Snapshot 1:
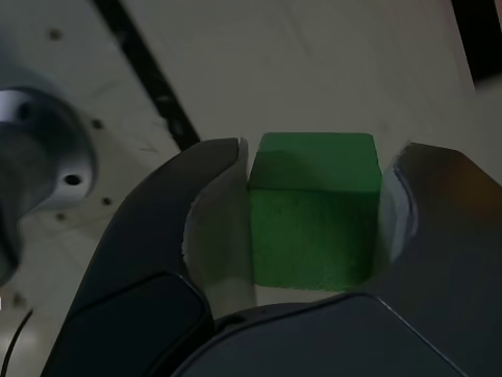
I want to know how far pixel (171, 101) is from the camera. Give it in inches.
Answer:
11.0
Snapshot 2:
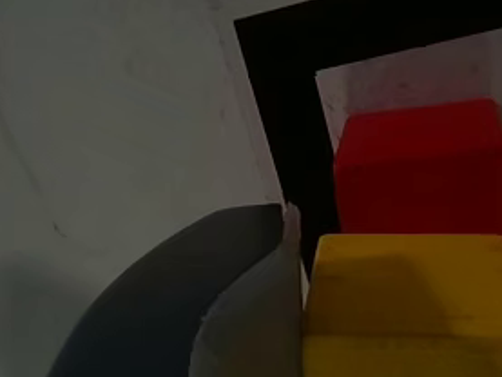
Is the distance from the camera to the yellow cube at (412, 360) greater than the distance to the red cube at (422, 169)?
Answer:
no
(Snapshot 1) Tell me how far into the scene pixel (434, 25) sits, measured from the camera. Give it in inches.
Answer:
8.4
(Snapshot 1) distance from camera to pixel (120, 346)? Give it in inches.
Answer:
2.5
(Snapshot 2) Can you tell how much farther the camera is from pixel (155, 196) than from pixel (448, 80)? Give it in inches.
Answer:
1.3
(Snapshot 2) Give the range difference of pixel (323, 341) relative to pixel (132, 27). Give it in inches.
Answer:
-3.7
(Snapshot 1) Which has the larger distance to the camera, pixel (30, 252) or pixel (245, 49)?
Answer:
pixel (30, 252)
